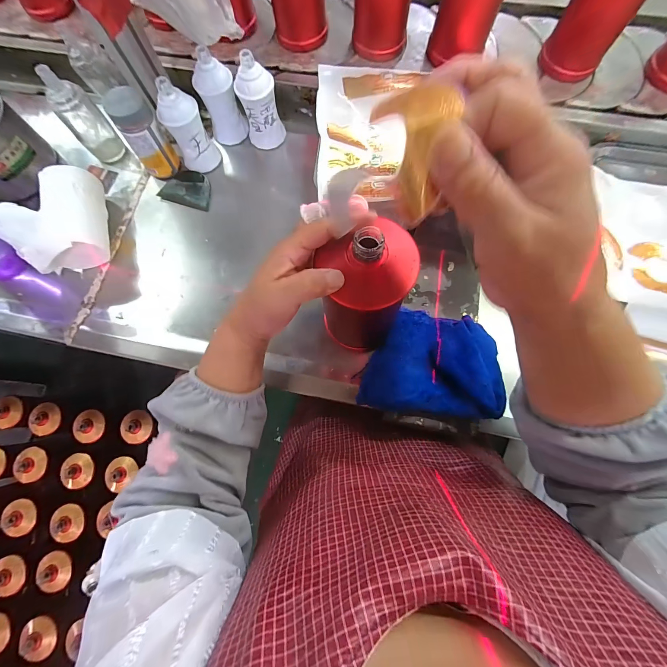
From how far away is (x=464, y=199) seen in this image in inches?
5.24

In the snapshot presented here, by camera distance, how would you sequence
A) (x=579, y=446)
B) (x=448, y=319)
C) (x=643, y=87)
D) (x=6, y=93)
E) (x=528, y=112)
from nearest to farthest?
1. (x=528, y=112)
2. (x=579, y=446)
3. (x=448, y=319)
4. (x=643, y=87)
5. (x=6, y=93)

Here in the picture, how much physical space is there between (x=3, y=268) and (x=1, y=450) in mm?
701

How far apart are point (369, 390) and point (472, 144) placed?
0.285m

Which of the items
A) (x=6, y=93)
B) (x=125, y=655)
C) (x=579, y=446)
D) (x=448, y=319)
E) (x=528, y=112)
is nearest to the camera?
(x=528, y=112)

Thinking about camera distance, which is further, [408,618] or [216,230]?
[216,230]

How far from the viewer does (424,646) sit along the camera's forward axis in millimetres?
162

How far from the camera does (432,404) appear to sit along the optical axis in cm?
33.6

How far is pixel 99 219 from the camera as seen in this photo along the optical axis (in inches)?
17.11

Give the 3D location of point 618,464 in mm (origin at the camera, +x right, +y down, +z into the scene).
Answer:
(192, 88, 201)

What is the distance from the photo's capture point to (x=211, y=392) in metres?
0.269

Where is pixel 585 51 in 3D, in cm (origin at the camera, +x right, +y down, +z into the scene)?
(37.2, -41.6, 44.2)

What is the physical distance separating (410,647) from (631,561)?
0.161m

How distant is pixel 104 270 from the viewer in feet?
1.467

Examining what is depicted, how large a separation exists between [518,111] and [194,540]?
1.096 ft

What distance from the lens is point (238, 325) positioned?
272 millimetres

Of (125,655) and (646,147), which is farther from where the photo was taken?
(646,147)

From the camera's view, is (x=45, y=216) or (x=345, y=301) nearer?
(x=345, y=301)

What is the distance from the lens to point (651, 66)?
1.557 feet

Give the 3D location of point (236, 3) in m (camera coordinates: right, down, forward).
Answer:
(-0.154, -0.524, 0.476)

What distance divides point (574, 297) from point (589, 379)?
72 millimetres

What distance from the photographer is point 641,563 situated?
7.62 inches

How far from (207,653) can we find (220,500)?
0.109 m
